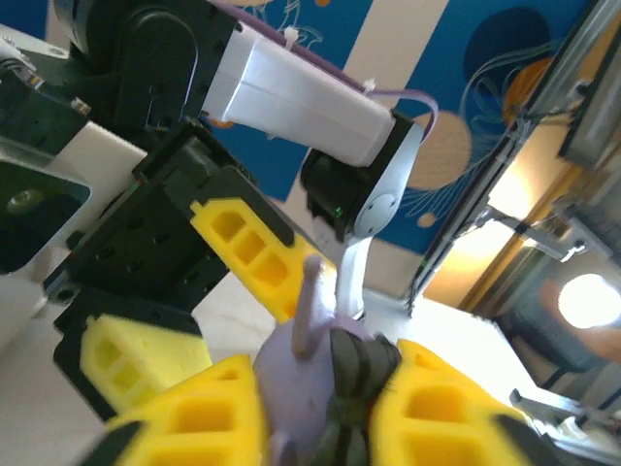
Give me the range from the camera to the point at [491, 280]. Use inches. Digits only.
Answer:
43.1
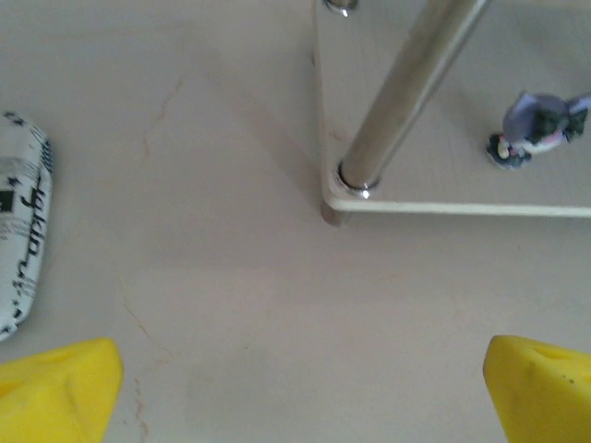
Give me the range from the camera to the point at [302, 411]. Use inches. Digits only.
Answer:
9.4
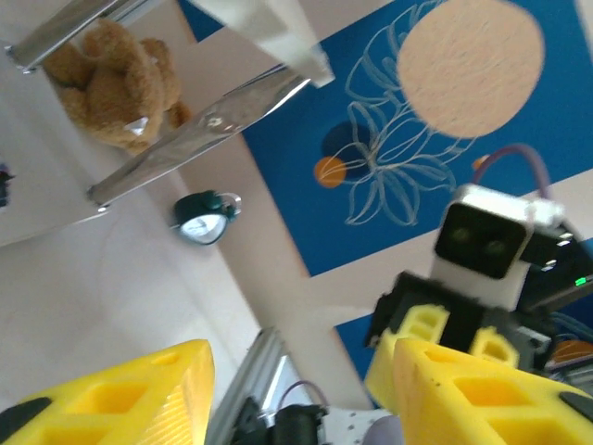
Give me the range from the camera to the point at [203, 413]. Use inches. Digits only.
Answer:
3.4
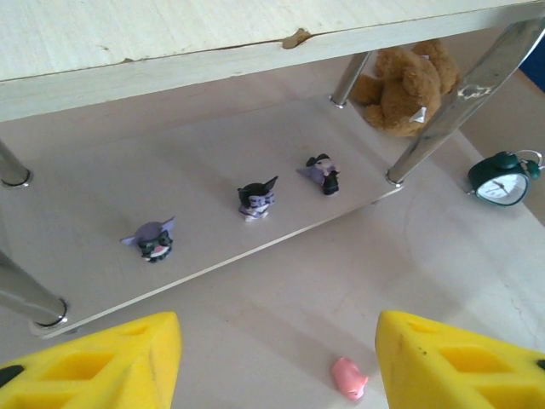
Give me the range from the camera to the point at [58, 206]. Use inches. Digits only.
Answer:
14.3
